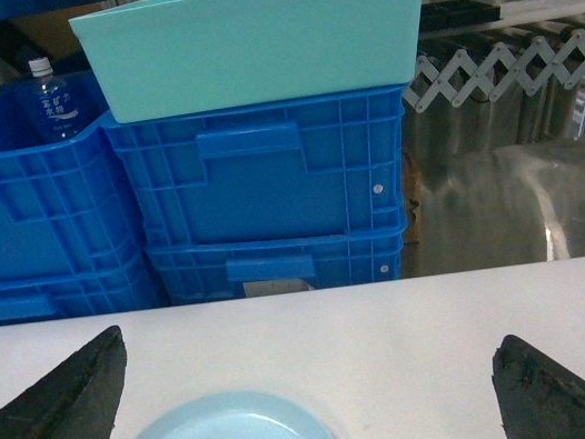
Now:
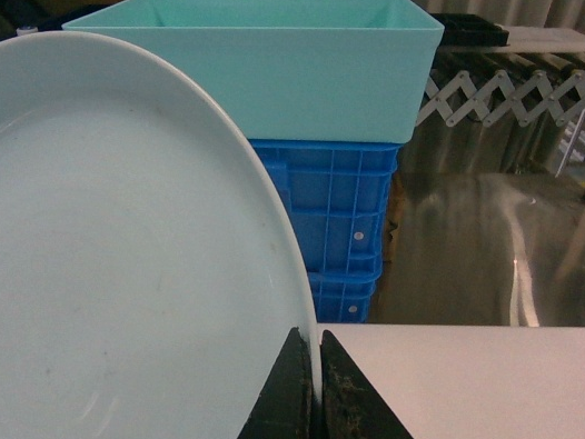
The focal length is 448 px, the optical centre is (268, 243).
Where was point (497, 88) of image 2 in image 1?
[498, 61]
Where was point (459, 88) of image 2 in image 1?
[460, 67]
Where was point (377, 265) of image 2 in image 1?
[402, 217]
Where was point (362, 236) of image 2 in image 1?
[381, 188]
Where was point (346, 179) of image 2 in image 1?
[356, 129]
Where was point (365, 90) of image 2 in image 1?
[361, 33]
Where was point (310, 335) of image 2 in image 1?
on the gripper
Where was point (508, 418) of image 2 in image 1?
[563, 343]
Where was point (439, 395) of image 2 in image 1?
[487, 331]
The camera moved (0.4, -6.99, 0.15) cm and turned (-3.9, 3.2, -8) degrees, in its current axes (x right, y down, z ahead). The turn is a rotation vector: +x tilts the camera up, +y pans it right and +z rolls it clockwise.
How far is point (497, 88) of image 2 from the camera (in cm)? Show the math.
In image 1: (498, 61)
Lens distortion: small
Corrected for the turn = (498, 61) rotated by (3.9, -3.2, 8) degrees = (498, 63)
Shift in y = 63 - 88 = -25 px
Pixels from centre = 63 - 243 = -180 px
Depth = (focal length * move down - pixels from centre * move ahead) / shift = (448 * (-6.99) - (-180) * 0.15) / (-25) = (-3131.52 - (-27)) / (-25) = -3104.52 / (-25) = 124.2 cm
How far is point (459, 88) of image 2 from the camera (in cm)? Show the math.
In image 1: (460, 67)
Lens distortion: small
Corrected for the turn = (460, 67) rotated by (3.9, -3.2, 8) degrees = (460, 63)
Shift in y = 63 - 88 = -25 px
Pixels from centre = 63 - 243 = -180 px
Depth = (focal length * move down - pixels from centre * move ahead) / shift = (448 * (-6.99) - (-180) * 0.15) / (-25) = (-3131.52 - (-27)) / (-25) = -3104.52 / (-25) = 124.2 cm
